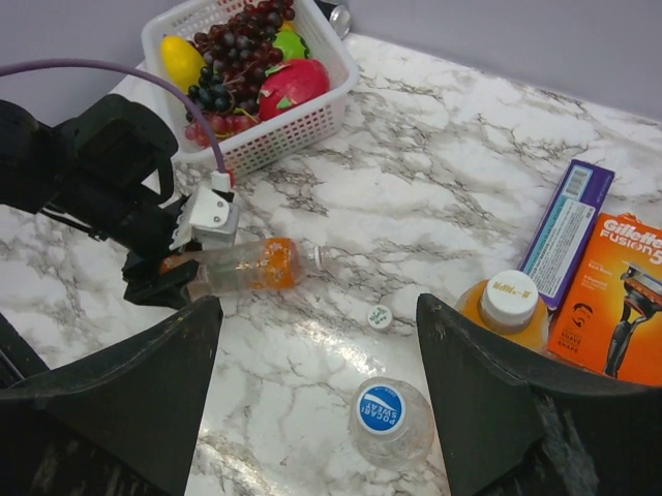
Operator: what sideways move puts the gripper in line with the purple box at (567, 229)?
Robot: right: 26.1 cm
Operator: Guess how far the purple box at (567, 229) is from the lens.
Robot: 43.6 cm
Operator: How far from the tips of my gripper is the orange bottle?
Robot: 14.3 cm
Operator: left or right to line up w/ the orange razor box at (621, 300)?
Robot: right
Operator: How far ahead of the fingertips, along the approach axis, is the orange razor box at (621, 300)?
Robot: 14.2 cm
